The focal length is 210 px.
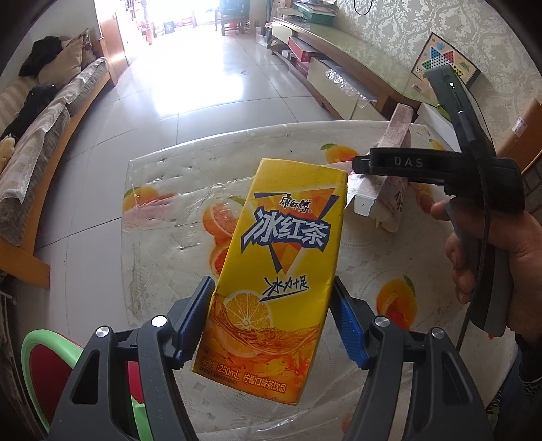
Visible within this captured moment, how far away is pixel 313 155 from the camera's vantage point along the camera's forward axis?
9.13 inches

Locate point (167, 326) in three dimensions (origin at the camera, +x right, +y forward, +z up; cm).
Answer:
(-4.1, 6.9, -3.9)

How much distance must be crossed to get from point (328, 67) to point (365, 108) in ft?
1.09

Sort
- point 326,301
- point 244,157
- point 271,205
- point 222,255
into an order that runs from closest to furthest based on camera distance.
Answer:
1. point 326,301
2. point 271,205
3. point 222,255
4. point 244,157

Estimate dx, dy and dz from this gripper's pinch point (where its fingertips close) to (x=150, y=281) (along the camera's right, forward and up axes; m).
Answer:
(-0.106, 0.027, -0.012)

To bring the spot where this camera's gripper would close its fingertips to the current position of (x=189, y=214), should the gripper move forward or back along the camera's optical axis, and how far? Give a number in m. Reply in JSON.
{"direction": "forward", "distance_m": 0.058}

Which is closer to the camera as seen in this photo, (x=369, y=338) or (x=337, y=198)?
(x=369, y=338)

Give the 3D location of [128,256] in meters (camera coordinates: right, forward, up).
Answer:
(-0.136, 0.164, -0.027)

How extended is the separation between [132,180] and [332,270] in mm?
233

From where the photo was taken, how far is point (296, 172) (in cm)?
11.9

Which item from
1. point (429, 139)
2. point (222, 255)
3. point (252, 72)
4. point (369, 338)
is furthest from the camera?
point (252, 72)

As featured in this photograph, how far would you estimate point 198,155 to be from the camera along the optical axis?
22.2cm

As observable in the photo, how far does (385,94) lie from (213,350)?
825mm

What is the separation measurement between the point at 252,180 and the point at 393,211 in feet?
0.48

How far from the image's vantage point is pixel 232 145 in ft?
0.76

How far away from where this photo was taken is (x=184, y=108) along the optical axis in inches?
37.93

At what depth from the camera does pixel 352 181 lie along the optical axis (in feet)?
0.60

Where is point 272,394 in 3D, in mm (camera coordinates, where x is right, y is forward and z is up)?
(0, 73, -76)

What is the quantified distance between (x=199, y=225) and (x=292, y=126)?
0.579ft

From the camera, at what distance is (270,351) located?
0.271 feet

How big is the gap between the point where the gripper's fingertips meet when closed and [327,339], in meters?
0.07

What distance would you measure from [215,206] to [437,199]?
0.29m

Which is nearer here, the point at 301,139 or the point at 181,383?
the point at 181,383

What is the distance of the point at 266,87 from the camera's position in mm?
1097

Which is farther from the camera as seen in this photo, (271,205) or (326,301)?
(271,205)

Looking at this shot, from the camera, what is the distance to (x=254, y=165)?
219mm

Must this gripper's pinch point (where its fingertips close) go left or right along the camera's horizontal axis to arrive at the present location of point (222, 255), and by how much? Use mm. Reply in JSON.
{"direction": "left", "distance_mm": 42}
